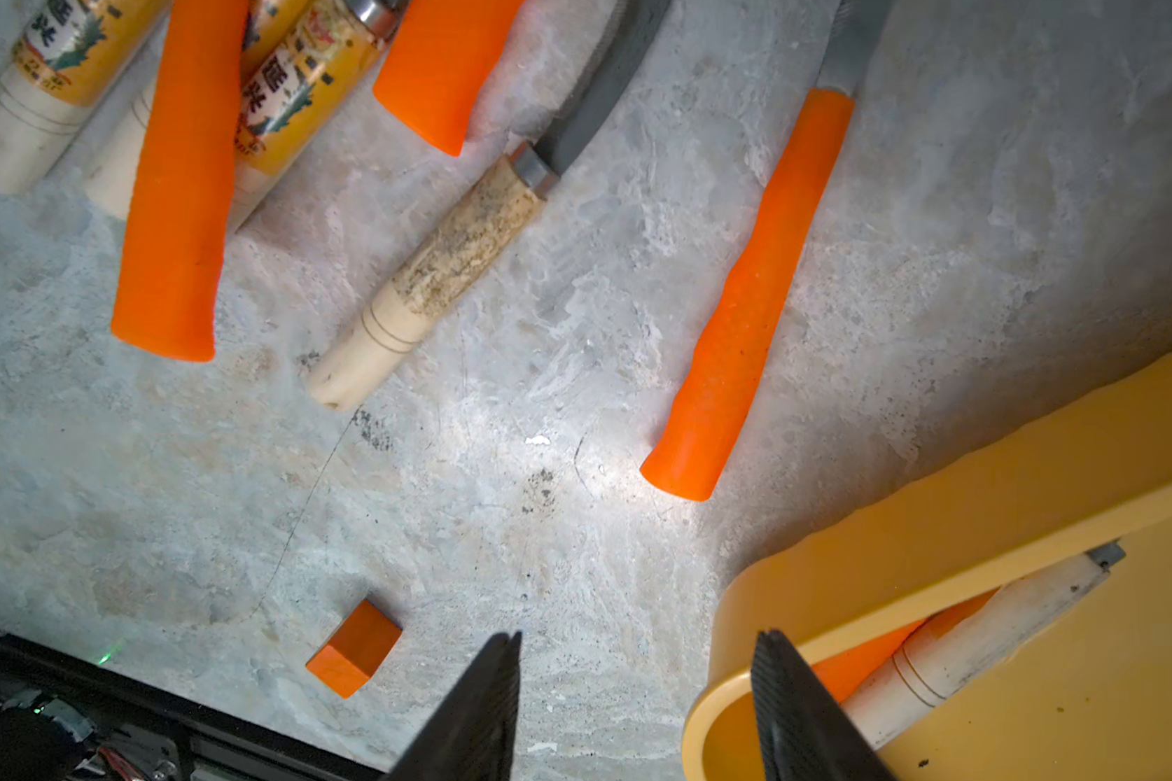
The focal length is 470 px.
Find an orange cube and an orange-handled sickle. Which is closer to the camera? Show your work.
Orange cube: at (346, 660), depth ≈ 25.0 cm
Orange-handled sickle: at (187, 162), depth ≈ 14.9 cm
Comparison: 14.9 < 25.0
Closer to the camera: orange-handled sickle
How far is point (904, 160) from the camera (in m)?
0.16
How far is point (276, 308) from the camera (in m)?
0.21
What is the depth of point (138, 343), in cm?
16.2
